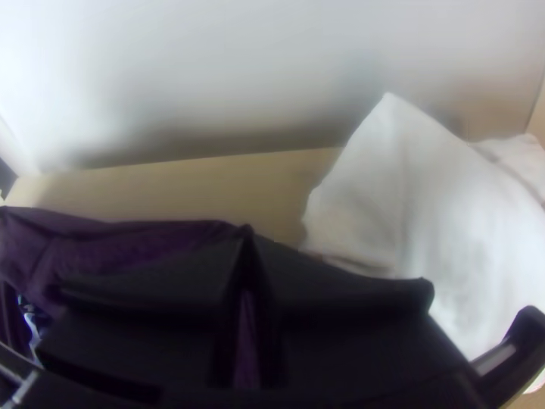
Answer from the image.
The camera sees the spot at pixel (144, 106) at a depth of 52.2 centimeters.
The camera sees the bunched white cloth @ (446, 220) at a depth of 15.2 centimeters.
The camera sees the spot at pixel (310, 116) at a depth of 50.2 centimeters.
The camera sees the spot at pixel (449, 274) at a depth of 14.0 centimeters.
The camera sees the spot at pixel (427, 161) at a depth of 17.1 centimeters.
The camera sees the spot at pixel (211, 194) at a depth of 31.1 centimeters.
